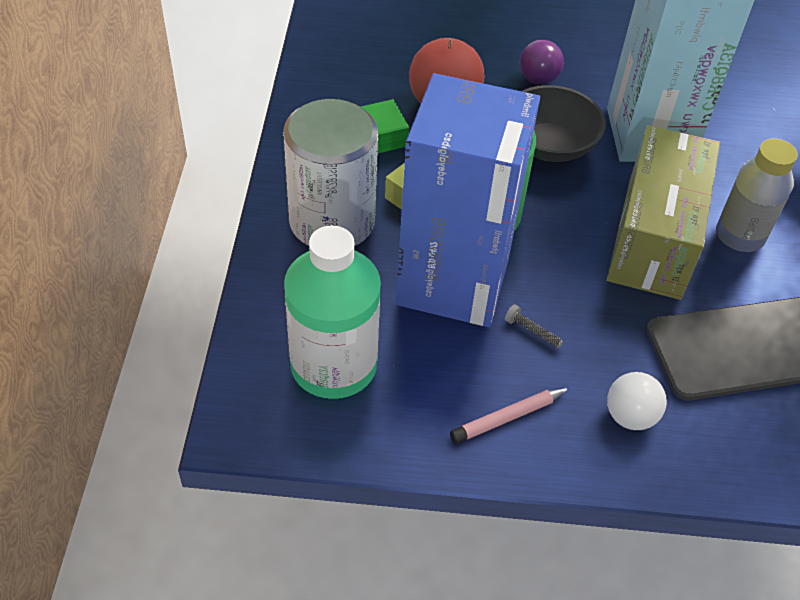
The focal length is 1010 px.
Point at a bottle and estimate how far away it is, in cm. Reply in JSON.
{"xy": [758, 196], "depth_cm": 82.6}
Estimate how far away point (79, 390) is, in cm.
131.1
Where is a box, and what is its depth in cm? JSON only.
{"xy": [665, 212], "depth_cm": 80.7}
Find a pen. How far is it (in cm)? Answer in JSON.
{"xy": [504, 415], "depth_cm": 75.2}
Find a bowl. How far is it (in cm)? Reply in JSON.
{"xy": [565, 123], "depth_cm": 96.0}
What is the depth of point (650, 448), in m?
0.751
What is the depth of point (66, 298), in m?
1.231
